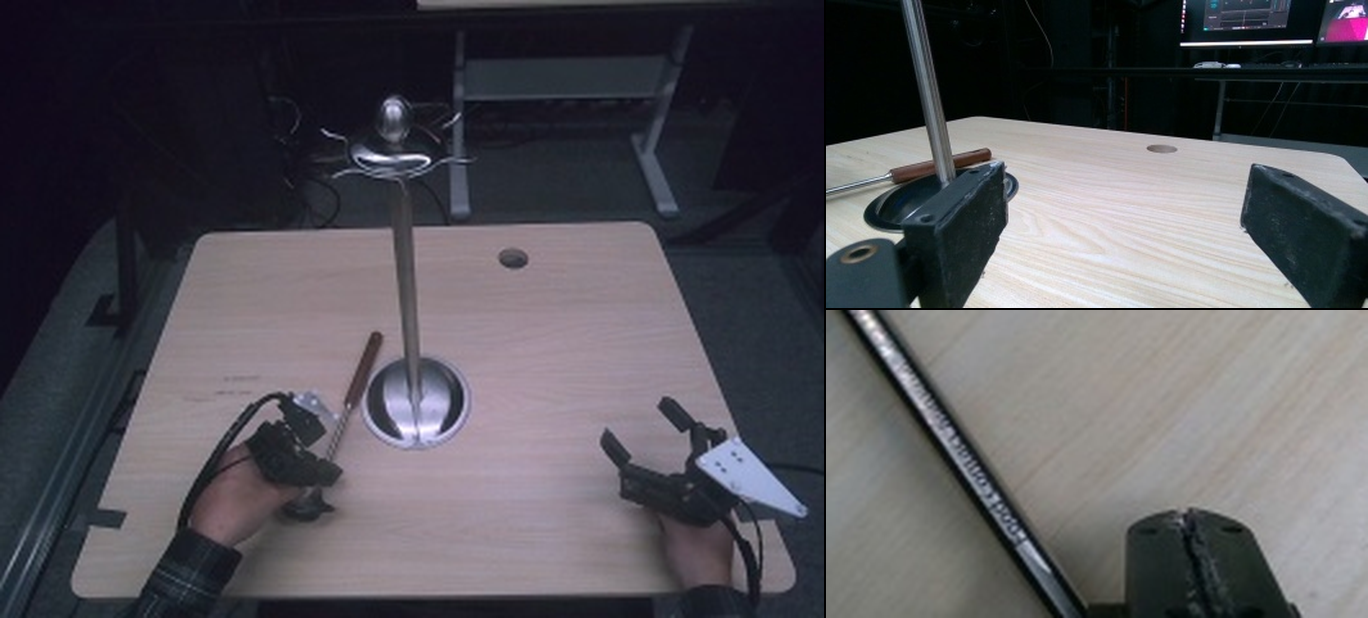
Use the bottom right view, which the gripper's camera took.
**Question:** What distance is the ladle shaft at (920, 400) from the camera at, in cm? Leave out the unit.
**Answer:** 11.5

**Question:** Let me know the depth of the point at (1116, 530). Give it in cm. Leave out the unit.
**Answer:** 11.9

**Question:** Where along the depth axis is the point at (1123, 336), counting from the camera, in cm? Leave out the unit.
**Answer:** 12.5

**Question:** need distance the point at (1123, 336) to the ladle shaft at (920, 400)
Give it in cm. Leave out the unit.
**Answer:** 3.8

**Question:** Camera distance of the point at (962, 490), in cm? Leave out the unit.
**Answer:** 11.6

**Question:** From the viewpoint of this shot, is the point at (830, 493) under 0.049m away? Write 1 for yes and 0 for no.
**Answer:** 0

